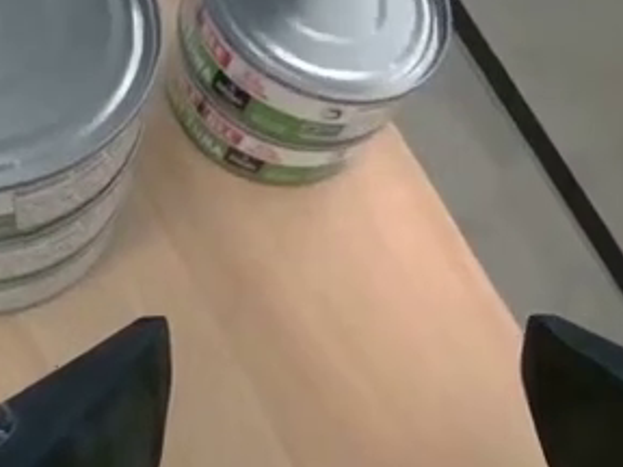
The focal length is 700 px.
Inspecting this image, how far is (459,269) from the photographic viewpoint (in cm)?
27.9

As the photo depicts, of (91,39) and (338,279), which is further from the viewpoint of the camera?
(338,279)

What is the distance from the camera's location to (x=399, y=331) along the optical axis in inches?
10.23

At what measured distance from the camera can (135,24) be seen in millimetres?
163

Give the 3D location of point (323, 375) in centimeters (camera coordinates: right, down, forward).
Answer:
(0.4, 4.9, 24.4)

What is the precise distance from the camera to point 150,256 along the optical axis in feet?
0.78

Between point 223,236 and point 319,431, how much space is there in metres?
0.07

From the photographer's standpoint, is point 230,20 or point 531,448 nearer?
point 230,20

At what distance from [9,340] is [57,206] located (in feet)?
0.25

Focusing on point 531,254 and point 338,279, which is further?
point 531,254

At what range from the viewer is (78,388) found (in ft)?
0.26

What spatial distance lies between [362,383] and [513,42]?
5.565 feet

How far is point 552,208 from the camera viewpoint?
1.62 m

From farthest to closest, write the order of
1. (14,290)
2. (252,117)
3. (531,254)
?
(531,254) > (252,117) > (14,290)

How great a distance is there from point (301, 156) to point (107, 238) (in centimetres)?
7.0

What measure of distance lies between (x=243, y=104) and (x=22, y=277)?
0.09m

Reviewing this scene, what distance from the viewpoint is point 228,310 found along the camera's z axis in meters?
0.24

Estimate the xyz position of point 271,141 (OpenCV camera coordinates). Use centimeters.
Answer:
(-1.4, -3.1, 23.6)

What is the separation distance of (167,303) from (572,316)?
4.706 ft

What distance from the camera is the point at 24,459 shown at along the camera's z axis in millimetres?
63

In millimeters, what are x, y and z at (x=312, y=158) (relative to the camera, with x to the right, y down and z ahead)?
(0, -26, 245)

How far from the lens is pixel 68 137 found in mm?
149

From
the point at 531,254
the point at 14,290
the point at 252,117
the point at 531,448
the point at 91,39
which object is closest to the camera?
the point at 91,39
